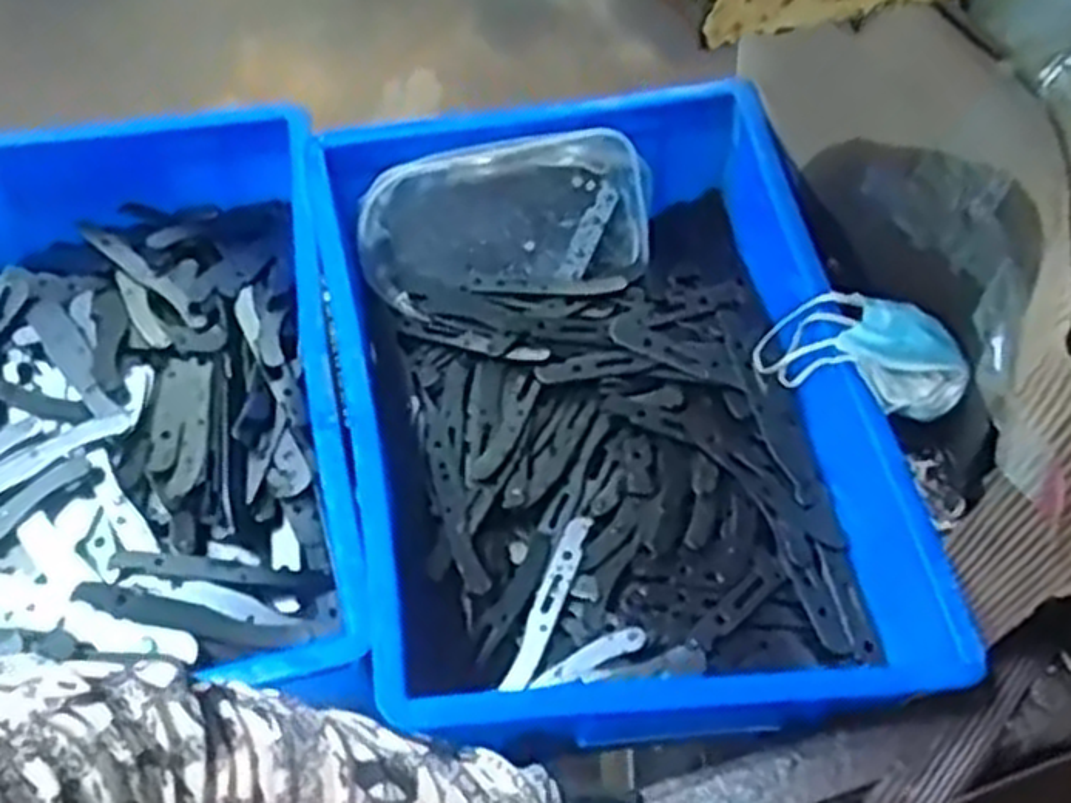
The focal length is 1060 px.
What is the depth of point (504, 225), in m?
0.699
